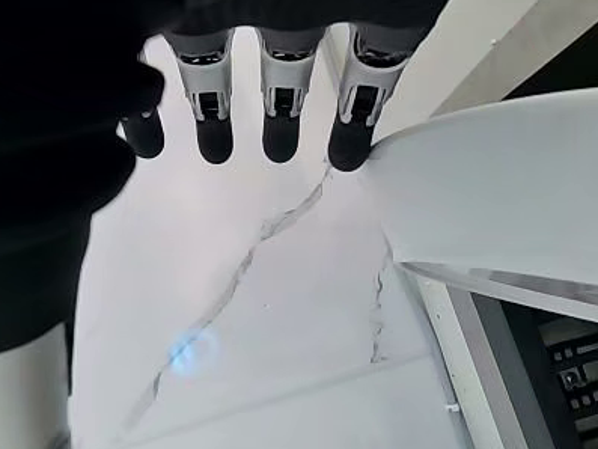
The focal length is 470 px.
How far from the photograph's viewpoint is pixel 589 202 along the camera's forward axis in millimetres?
107

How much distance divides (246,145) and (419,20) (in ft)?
1.399

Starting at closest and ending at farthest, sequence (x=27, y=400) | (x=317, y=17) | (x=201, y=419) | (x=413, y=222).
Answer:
(x=27, y=400)
(x=317, y=17)
(x=413, y=222)
(x=201, y=419)

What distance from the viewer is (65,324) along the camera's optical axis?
0.071 metres

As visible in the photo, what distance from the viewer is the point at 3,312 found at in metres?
0.057

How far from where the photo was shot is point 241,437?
47.1 centimetres

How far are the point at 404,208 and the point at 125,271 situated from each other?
390 mm

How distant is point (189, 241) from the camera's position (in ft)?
1.642

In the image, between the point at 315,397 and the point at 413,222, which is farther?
the point at 315,397

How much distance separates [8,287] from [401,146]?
0.119m

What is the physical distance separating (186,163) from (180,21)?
44.6 centimetres

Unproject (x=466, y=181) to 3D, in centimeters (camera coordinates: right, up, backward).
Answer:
(4.2, 1.1, -12.9)

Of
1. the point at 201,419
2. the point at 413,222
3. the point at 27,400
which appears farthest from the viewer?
the point at 201,419

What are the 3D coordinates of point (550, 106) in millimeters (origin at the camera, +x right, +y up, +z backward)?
(52, 25, -107)

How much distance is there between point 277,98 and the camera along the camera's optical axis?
0.513ft

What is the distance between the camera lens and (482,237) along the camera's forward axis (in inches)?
5.27

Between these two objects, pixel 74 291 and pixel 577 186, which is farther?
pixel 577 186

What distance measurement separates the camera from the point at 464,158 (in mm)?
127

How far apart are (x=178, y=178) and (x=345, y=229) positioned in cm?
19.1

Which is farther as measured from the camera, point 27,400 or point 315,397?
point 315,397

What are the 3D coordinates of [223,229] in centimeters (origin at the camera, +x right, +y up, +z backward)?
(-8.2, -0.6, -51.1)

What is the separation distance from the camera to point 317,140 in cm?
52.3
